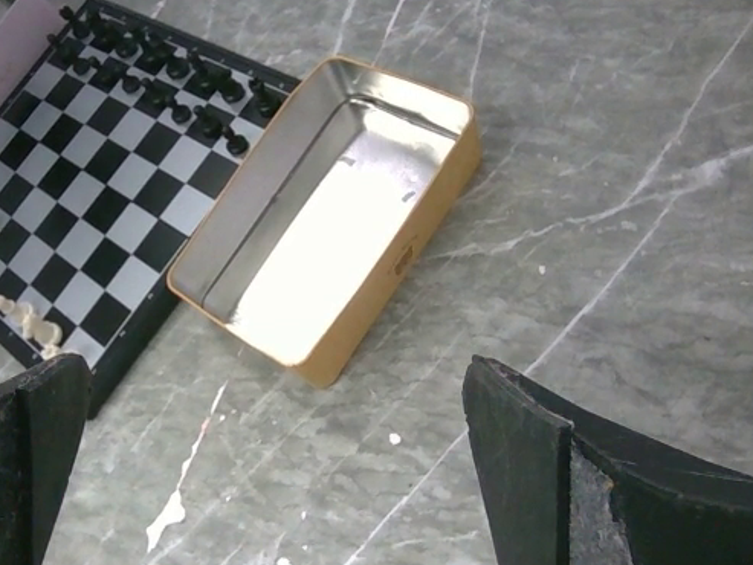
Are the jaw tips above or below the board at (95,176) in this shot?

Below.

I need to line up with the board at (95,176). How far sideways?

15.4 cm to the left.

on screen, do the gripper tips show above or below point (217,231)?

Below.

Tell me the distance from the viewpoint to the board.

51.5 cm.

